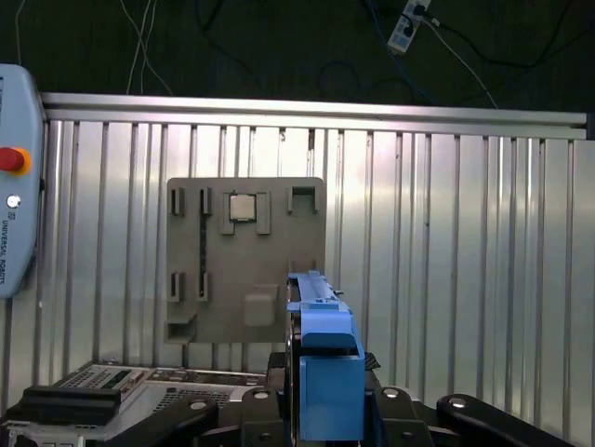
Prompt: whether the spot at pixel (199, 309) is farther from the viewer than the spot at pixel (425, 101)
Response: Nope

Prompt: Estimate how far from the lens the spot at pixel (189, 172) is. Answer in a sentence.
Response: As far as I can tell, the spot at pixel (189, 172) is 0.498 m from the camera.

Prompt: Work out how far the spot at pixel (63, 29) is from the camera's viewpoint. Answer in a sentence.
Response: The spot at pixel (63, 29) appears at a camera distance of 1.351 m.

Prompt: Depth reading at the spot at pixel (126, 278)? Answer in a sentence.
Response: Along the camera's viewing axis, the spot at pixel (126, 278) is 0.495 m out.

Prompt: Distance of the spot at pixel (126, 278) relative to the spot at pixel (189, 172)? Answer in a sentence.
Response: The straight-line distance between the spot at pixel (189, 172) and the spot at pixel (126, 278) is 0.166 m.

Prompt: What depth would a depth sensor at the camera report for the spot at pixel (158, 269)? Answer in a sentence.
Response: The spot at pixel (158, 269) is at a depth of 0.496 m.

